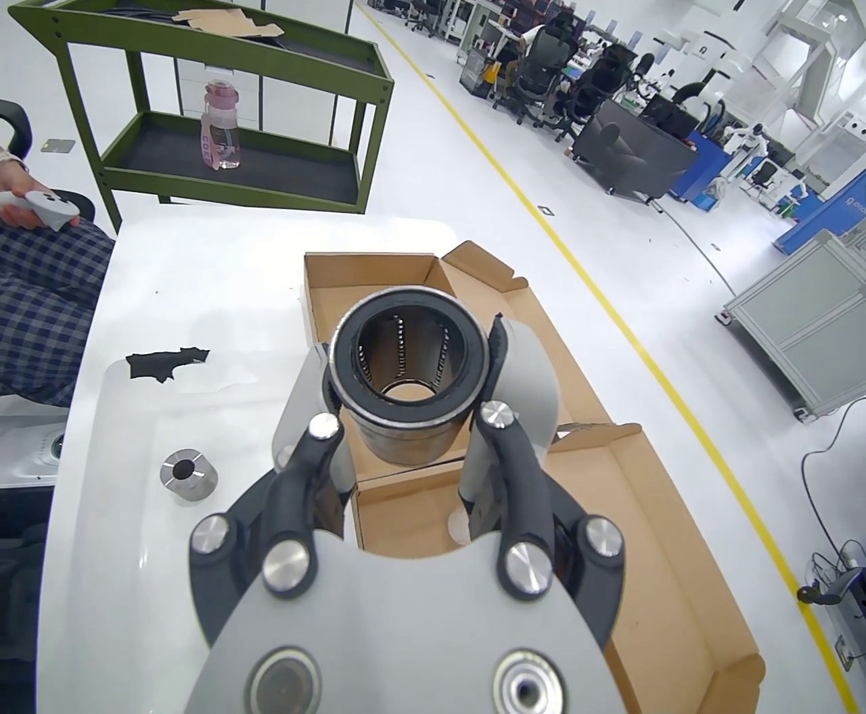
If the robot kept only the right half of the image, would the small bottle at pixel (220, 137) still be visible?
no
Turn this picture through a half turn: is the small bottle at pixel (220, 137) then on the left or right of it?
right
